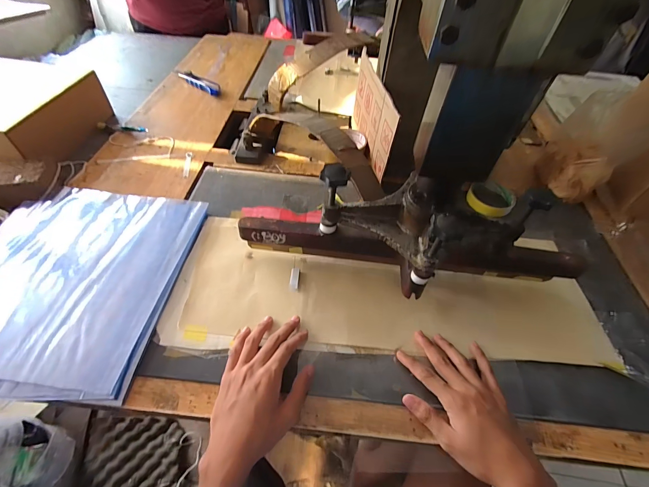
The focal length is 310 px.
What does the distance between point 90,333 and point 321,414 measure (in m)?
0.301

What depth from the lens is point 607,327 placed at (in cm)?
45.2

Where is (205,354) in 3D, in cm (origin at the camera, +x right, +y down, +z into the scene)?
(-14.9, 13.9, 39.3)

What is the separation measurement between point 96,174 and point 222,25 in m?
1.055

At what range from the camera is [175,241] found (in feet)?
1.595

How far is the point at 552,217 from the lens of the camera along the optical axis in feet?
2.000

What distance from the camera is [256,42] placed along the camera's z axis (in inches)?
41.19

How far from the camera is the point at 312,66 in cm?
71.5

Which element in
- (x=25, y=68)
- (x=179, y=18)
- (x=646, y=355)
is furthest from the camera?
(x=179, y=18)

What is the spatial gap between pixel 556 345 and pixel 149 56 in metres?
1.257

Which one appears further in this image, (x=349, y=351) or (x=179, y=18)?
(x=179, y=18)

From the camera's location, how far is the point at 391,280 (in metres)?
0.465

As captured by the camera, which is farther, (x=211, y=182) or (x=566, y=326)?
(x=211, y=182)

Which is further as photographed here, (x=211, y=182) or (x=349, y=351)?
(x=211, y=182)

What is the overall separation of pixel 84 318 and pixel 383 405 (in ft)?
1.287

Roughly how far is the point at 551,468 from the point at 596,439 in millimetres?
1189

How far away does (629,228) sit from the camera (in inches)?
22.69

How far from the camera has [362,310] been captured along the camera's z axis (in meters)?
0.442

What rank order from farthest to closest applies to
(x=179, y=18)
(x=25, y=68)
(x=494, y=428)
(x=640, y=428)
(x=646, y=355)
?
(x=179, y=18)
(x=25, y=68)
(x=646, y=355)
(x=640, y=428)
(x=494, y=428)

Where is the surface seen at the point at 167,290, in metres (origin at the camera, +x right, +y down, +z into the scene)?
(-0.218, 0.065, 0.438)

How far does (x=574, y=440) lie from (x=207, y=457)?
1.340 ft

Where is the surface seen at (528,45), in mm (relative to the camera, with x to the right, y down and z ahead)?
(143, -139, 220)

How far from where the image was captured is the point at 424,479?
490 millimetres
